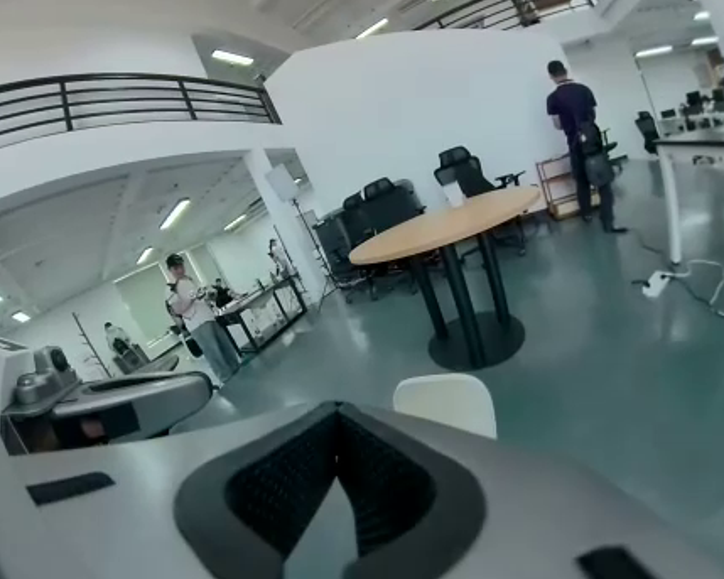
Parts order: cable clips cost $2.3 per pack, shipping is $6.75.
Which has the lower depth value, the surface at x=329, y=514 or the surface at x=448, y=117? surface at x=329, y=514
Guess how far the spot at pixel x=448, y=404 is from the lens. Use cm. 45
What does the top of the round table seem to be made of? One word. Wood
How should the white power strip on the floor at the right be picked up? Grip it by its body rather than pulling on the cables, and check it's unplugged first.
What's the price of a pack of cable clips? $2.3 per pack
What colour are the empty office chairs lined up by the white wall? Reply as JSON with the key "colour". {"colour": "black"}
